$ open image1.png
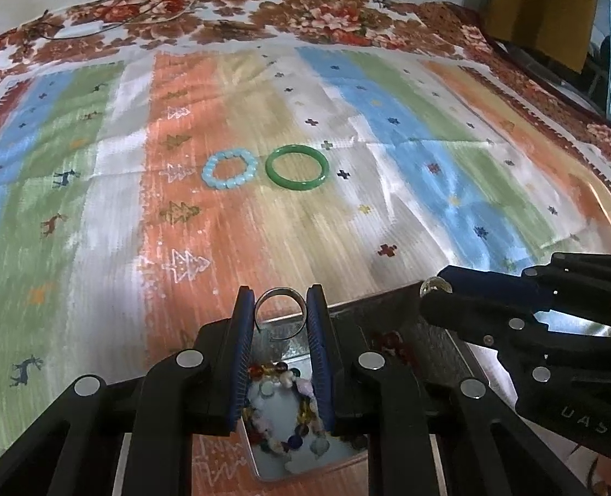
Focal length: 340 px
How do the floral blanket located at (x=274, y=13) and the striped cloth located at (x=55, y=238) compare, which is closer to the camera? striped cloth
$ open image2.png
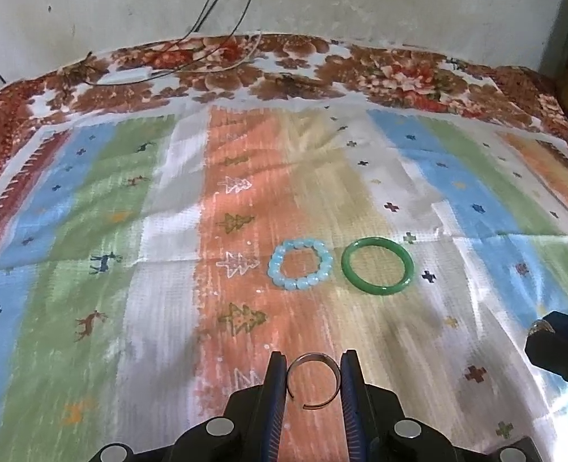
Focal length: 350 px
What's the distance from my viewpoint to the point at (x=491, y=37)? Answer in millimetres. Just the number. 928
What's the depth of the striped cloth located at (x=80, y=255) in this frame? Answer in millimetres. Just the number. 334
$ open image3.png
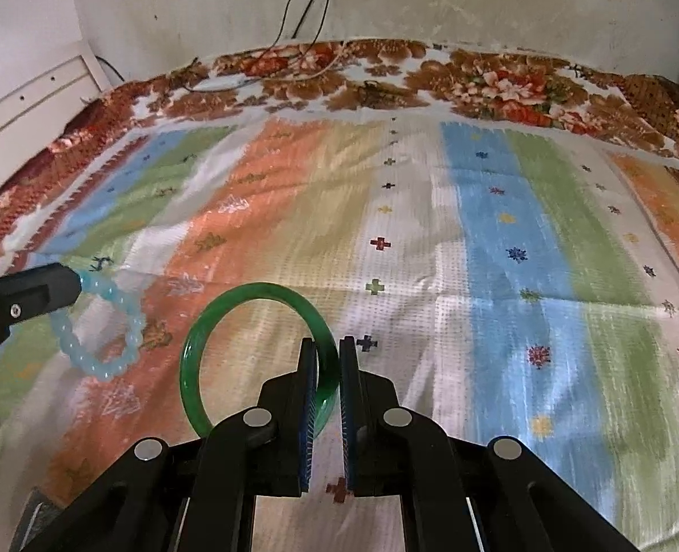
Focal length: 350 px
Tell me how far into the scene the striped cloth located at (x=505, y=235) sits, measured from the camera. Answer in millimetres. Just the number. 342
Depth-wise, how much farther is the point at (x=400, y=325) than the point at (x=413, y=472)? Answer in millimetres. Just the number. 216
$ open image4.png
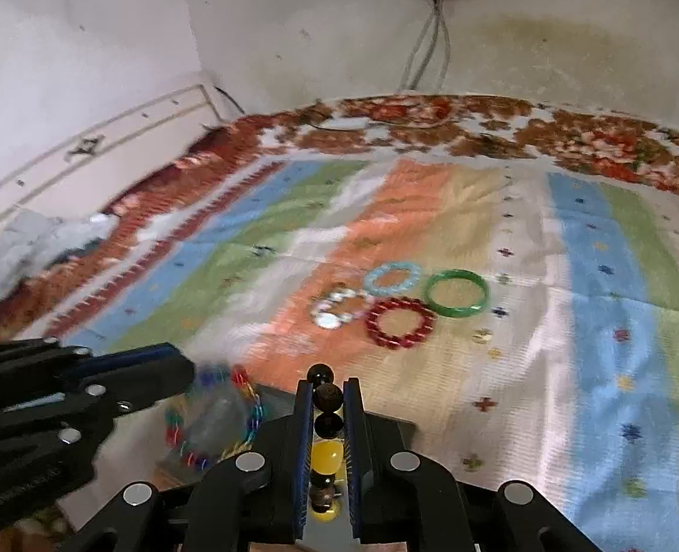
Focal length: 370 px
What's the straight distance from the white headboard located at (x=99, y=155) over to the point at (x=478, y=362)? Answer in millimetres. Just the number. 1114
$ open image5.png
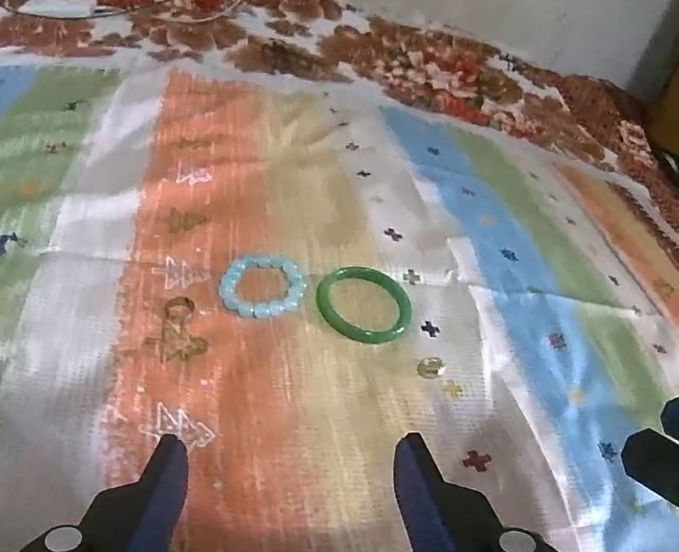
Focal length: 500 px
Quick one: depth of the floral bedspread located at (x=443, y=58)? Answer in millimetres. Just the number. 961
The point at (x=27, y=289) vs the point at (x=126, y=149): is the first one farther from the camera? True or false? false
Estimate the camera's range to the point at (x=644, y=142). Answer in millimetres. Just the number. 1046
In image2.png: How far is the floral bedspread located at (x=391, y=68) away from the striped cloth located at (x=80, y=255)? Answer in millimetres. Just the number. 875
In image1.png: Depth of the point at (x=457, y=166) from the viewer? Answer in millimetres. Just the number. 448
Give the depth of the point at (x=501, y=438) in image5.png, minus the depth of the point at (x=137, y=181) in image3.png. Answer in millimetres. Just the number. -186
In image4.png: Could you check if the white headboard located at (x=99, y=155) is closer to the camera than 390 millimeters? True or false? false
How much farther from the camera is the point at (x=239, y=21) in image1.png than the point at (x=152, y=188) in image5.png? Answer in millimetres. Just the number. 306
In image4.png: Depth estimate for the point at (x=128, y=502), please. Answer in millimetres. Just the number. 55
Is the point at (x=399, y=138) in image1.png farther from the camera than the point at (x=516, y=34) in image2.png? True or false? false
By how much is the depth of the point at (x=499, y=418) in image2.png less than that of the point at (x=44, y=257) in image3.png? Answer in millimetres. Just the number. 176
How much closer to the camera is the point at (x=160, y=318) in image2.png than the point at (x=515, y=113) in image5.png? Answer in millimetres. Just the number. 672
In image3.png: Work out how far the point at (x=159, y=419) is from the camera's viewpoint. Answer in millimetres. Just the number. 229
